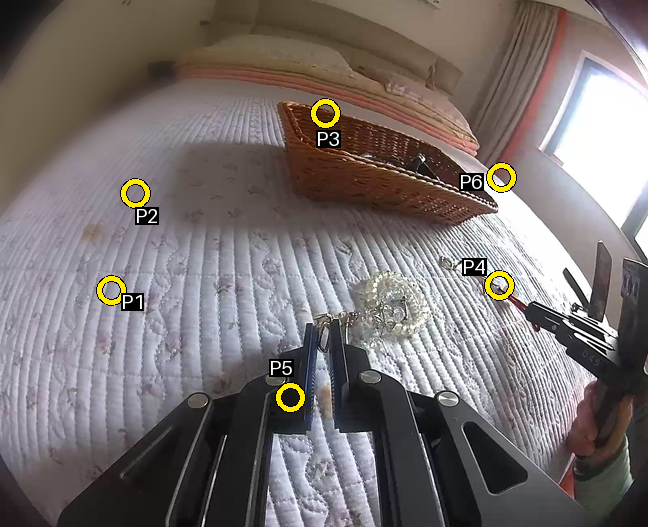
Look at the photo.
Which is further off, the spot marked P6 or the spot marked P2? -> The spot marked P6.
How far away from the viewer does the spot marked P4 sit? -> Approximately 9.9 in.
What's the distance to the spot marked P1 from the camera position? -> Approximately 4.4 in.
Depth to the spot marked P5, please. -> Approximately 2.7 in.
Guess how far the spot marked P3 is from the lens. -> Approximately 11.7 in.
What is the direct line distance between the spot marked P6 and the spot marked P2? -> Approximately 90.4 in.
